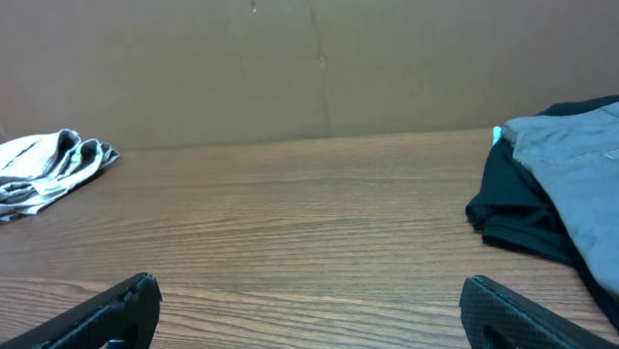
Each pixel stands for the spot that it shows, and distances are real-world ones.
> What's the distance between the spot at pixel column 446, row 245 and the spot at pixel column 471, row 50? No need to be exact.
36 centimetres
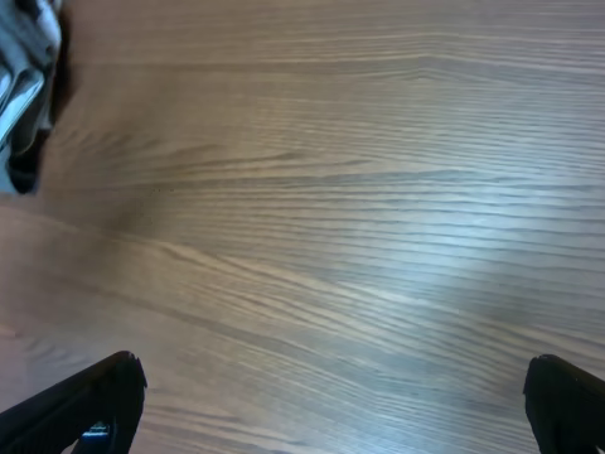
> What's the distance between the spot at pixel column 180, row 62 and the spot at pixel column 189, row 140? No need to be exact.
10 centimetres
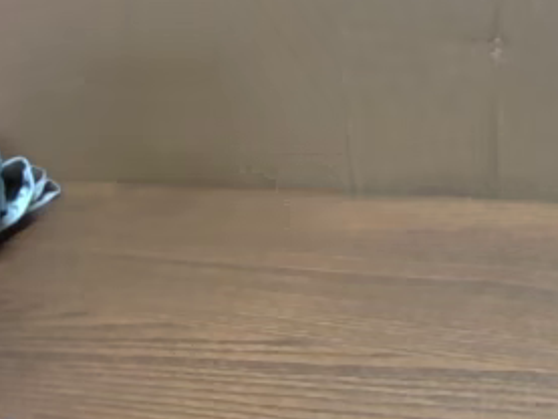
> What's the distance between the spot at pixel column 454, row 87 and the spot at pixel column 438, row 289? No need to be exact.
21 centimetres
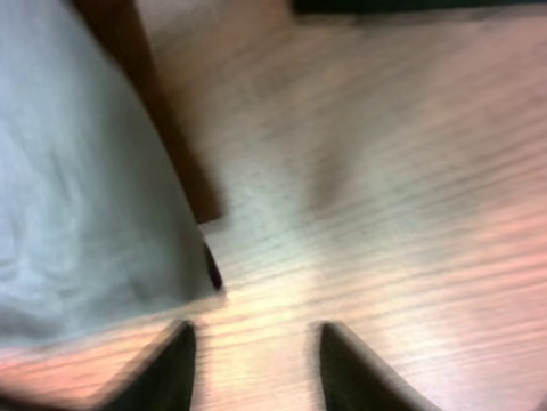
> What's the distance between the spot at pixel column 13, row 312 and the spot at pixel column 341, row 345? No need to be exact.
13 centimetres
